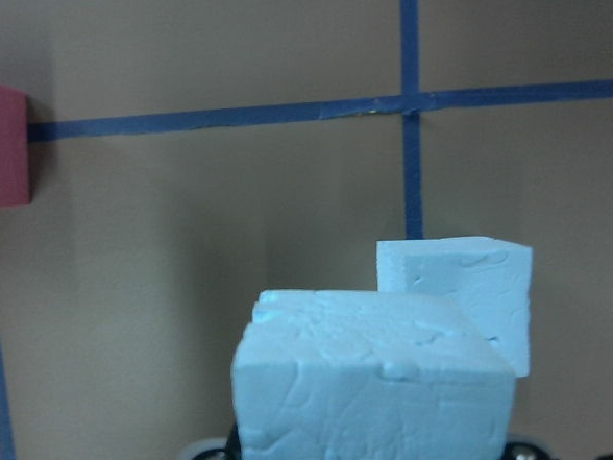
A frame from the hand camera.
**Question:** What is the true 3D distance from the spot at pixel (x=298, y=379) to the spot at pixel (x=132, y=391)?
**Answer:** ~8.1 inches

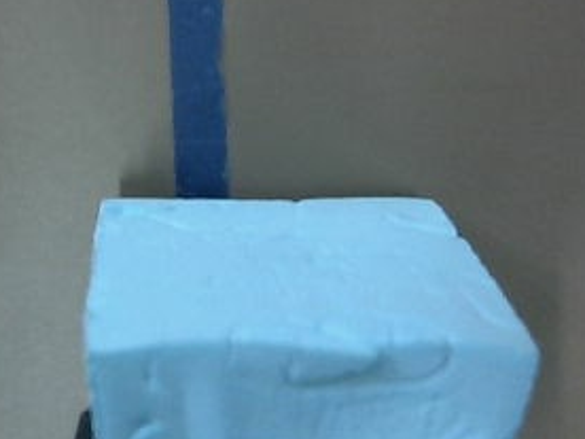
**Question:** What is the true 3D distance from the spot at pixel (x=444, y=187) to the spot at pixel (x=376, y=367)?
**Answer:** ~2.6 inches

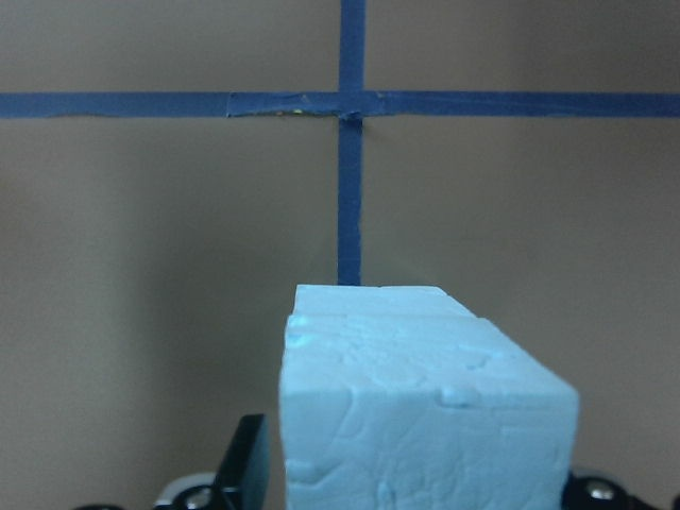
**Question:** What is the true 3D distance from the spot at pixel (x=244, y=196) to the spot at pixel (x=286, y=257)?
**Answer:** ~1.2 inches

